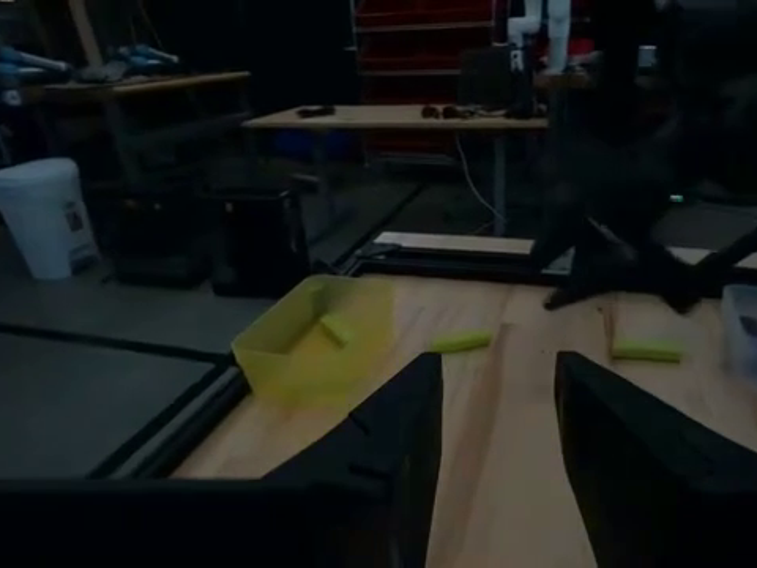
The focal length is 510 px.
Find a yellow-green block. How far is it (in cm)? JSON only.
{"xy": [661, 352], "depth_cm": 58.9}
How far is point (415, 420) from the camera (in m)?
0.073
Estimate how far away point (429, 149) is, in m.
3.689
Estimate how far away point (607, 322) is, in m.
0.670
